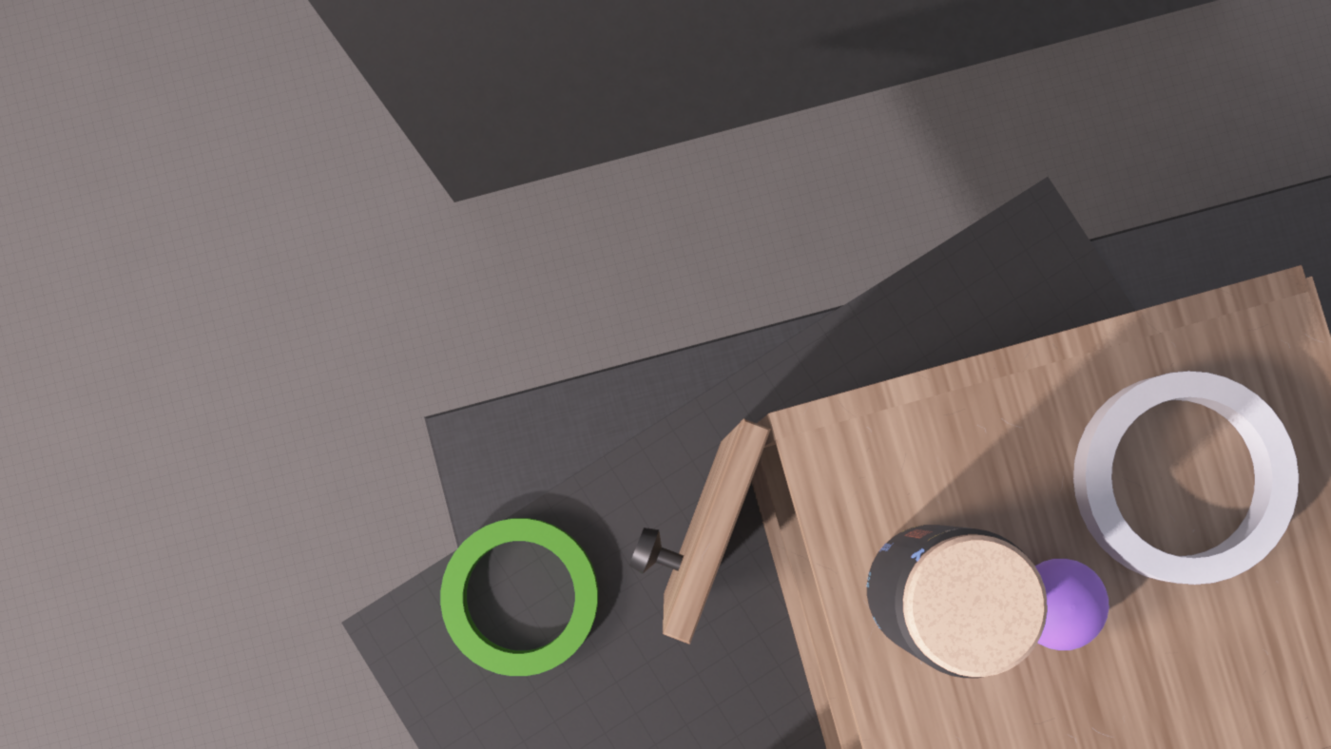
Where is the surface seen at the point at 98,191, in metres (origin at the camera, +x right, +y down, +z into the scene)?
(-0.696, -0.225, 2.106)

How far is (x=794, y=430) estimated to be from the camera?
0.835m

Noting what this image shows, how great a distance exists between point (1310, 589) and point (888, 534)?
0.674 feet

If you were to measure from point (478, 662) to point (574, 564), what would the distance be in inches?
3.63

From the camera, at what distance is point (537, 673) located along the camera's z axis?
3.780 feet

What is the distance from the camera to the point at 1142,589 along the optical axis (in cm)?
83.0

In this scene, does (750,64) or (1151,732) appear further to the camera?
(750,64)

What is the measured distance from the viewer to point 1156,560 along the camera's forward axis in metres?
0.807

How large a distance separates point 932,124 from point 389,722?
98.2 cm

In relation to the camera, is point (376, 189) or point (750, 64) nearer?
point (750, 64)

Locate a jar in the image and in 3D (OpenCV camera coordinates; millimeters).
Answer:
(957,599), at (119, 92, 701)

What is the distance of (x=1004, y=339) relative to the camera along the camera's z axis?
1.192m

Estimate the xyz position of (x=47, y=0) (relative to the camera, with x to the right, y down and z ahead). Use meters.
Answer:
(-0.765, -0.463, 2.123)

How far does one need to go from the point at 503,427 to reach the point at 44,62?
3.972 feet

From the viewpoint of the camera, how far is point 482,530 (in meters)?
1.159

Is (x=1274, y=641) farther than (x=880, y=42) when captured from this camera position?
No

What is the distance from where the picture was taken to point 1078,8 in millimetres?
1955

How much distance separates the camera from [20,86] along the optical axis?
2.115 m
